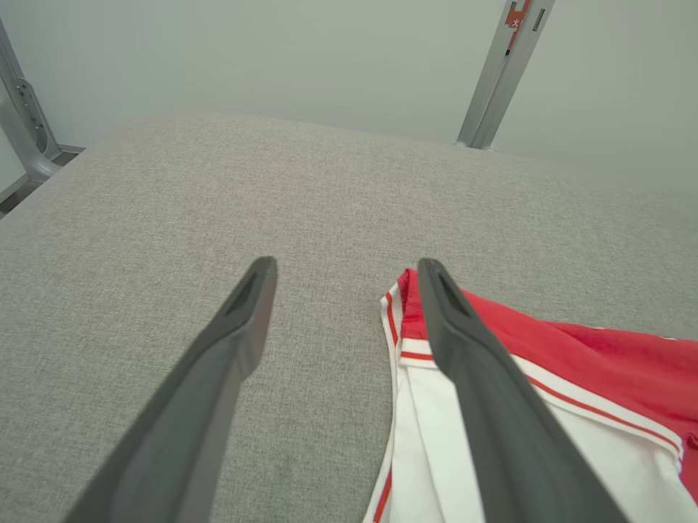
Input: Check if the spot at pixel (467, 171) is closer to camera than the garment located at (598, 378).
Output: No.
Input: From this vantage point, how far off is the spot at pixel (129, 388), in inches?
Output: That's 7.9 inches.
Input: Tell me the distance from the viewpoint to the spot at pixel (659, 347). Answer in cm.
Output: Roughly 24.4 centimetres.
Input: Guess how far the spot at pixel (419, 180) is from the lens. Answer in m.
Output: Roughly 0.375 metres.
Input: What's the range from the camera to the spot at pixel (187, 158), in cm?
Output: 35.7 centimetres from the camera.
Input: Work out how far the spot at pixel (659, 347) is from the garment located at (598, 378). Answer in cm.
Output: About 6.2 centimetres, straight-line.
